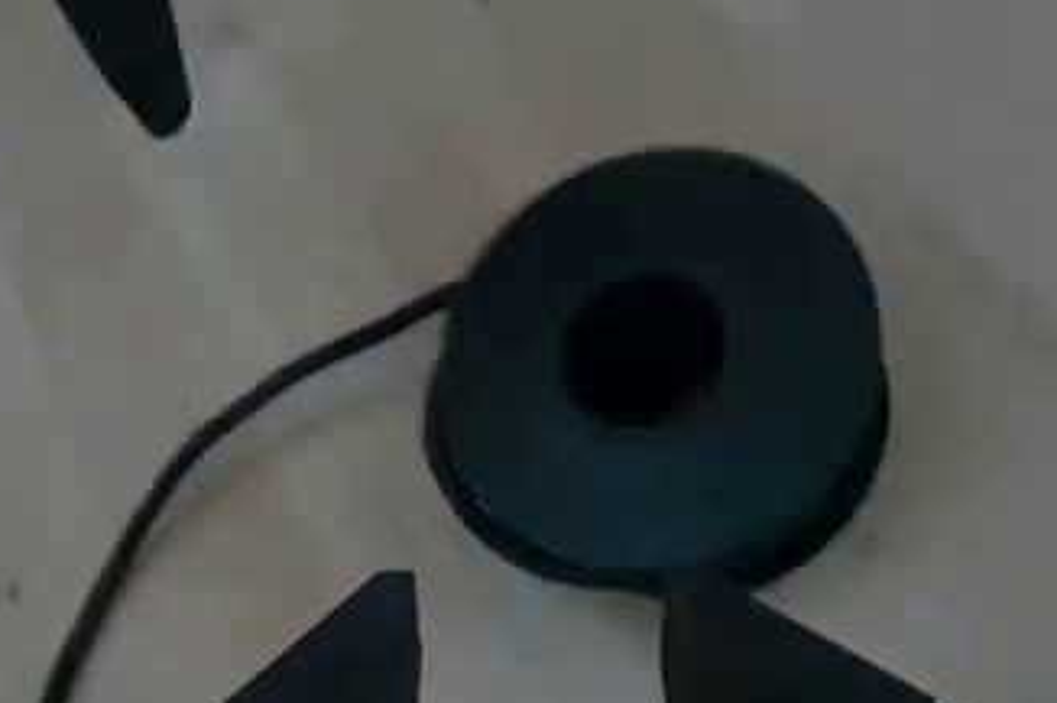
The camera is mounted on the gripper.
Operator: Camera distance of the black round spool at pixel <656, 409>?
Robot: 16 cm.
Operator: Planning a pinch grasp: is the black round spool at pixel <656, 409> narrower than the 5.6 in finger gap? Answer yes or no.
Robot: Yes.
